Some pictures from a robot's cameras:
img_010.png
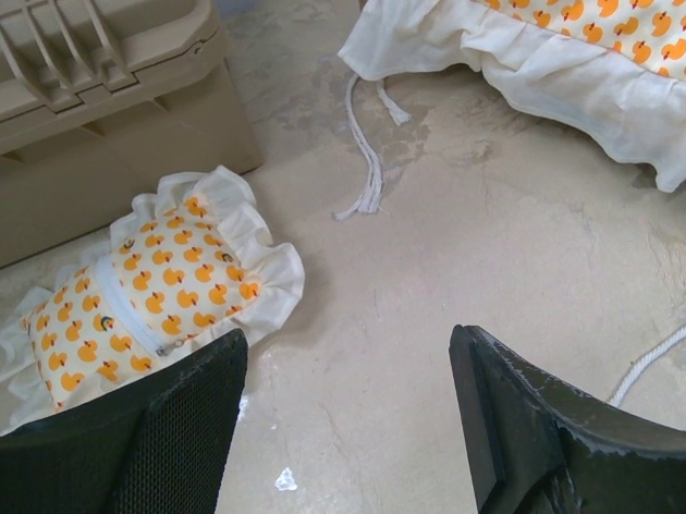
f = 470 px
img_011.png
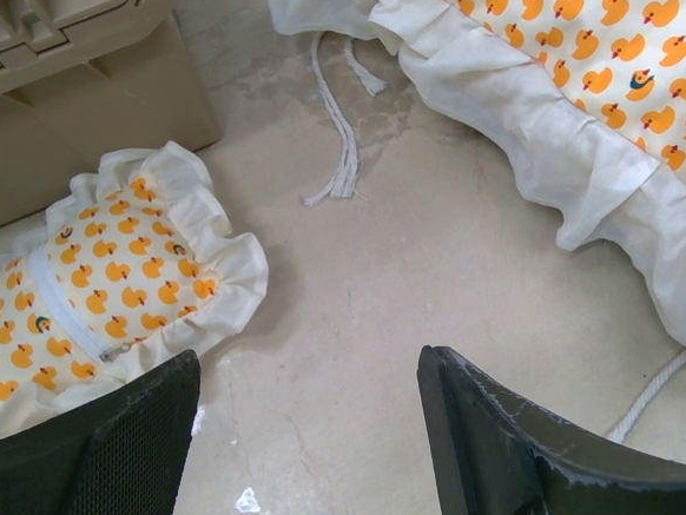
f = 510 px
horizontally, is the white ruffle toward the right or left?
left
